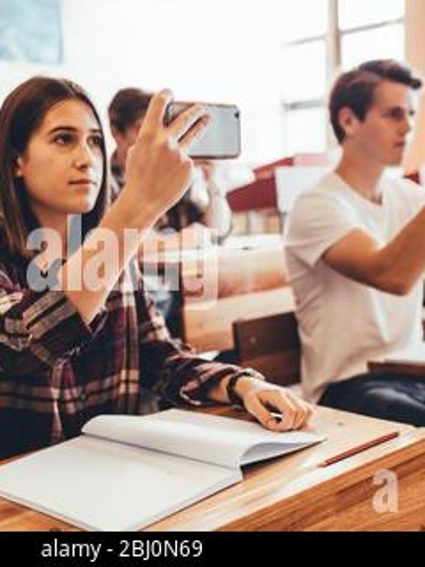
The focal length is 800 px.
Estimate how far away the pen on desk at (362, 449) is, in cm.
73.0
